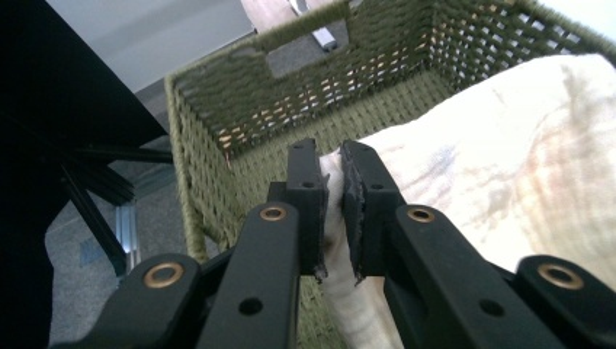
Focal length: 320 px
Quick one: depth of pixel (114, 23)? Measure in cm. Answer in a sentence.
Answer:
The distance between the lens and pixel (114, 23) is 125.5 cm.
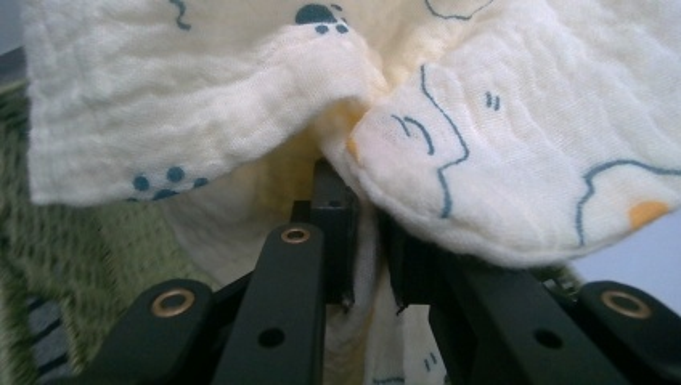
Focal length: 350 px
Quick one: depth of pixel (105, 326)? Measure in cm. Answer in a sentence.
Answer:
The distance between the lens and pixel (105, 326) is 25.1 cm.
